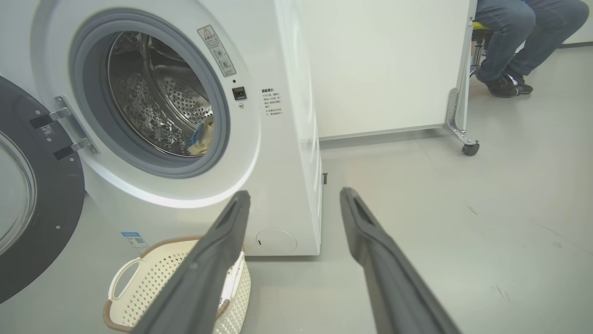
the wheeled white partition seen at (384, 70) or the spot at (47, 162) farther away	the wheeled white partition seen at (384, 70)
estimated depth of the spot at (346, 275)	58 centimetres
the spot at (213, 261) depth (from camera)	7 centimetres
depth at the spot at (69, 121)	46 centimetres
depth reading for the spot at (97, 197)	58 centimetres
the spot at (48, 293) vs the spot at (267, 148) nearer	the spot at (267, 148)
